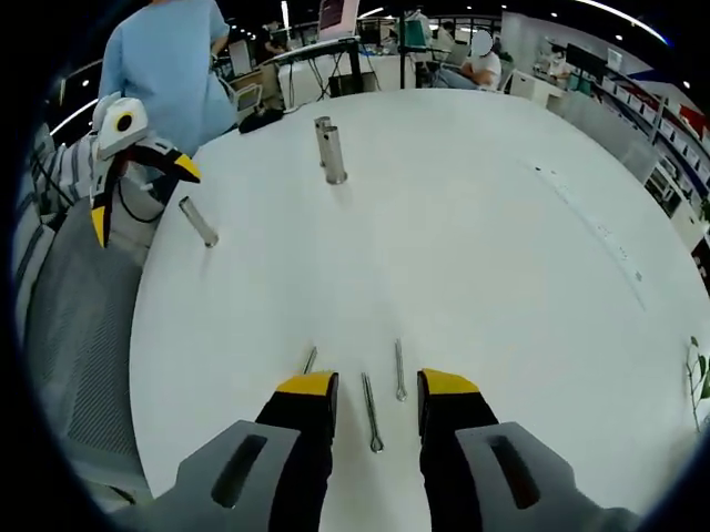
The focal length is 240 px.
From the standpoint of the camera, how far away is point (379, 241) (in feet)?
0.648

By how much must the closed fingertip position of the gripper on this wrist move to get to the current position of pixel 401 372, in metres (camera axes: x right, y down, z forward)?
(0.017, 0.004, 0.010)

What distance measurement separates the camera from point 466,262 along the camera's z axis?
0.586 ft

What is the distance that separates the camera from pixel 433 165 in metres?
0.262

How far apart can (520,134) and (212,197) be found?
0.565 m

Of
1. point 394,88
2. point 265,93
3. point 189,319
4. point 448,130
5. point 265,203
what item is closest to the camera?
point 189,319

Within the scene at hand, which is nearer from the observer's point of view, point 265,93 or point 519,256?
point 519,256

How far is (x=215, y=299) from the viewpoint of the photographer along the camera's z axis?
17.6 cm

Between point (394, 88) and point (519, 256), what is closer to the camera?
point (519, 256)

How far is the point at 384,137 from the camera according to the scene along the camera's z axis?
316 millimetres

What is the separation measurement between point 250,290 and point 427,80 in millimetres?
2599

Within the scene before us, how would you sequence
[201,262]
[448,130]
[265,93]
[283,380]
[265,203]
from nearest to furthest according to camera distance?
[283,380]
[201,262]
[265,203]
[448,130]
[265,93]

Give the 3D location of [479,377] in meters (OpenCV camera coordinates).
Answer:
(0.073, 0.071, 0.128)

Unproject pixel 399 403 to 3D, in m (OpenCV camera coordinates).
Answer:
(0.020, 0.083, 0.125)

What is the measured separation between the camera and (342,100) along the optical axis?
0.474 meters

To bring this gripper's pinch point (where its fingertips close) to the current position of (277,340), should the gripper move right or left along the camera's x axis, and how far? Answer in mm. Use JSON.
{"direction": "left", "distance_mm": 69}

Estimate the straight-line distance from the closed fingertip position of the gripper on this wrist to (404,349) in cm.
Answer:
2.9

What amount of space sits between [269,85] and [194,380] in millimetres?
3531

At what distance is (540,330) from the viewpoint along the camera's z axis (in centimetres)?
13.8

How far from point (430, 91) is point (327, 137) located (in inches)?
20.87

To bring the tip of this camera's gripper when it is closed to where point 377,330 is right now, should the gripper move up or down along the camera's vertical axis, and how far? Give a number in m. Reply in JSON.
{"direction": "up", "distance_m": 0.020}

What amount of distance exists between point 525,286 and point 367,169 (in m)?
0.215

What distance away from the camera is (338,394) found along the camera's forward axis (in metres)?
0.131

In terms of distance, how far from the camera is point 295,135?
35.6cm

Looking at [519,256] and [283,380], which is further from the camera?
[519,256]

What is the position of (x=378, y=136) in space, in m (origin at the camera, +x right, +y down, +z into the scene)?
(0.017, -0.203, 0.319)

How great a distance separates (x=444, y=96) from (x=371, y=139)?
14.27 inches
